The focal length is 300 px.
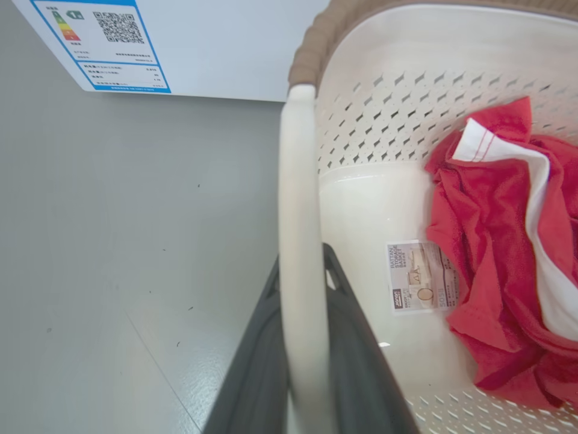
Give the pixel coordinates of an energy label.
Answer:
(108, 42)

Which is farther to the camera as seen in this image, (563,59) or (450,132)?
(450,132)

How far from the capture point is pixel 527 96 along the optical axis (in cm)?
17.6

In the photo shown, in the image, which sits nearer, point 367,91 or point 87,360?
point 367,91

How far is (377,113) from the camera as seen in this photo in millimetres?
189

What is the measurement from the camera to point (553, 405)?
168 mm

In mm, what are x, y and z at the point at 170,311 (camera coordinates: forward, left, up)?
(225, 88, -71)

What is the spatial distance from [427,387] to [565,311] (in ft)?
0.36

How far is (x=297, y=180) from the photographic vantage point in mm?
83

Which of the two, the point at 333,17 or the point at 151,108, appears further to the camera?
the point at 151,108

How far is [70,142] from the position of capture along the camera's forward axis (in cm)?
24.3

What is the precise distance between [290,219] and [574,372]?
21.9 centimetres

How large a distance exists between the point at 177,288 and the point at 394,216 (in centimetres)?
18.1

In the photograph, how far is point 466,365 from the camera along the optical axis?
213 mm

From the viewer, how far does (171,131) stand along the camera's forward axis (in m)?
0.25

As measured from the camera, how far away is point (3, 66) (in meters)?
0.25

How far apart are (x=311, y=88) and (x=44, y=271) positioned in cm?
24.0

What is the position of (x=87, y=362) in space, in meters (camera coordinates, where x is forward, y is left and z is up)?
(0.216, 0.145, -0.105)
